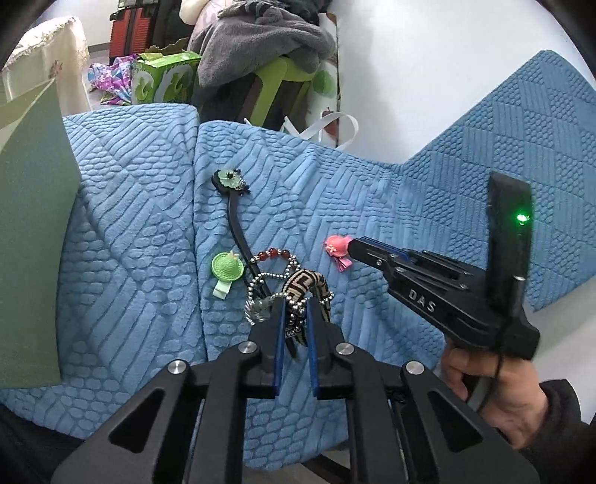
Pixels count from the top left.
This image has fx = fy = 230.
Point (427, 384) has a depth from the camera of 5.5 centimetres.
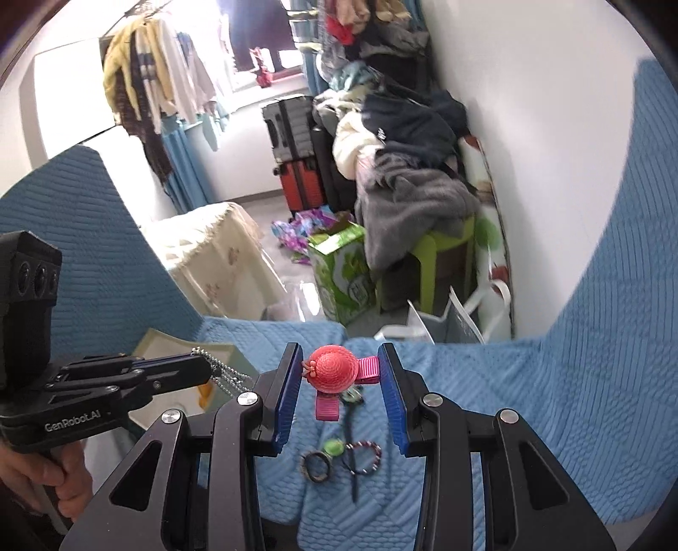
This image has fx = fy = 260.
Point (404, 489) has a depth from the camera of 24.6 centimetres.
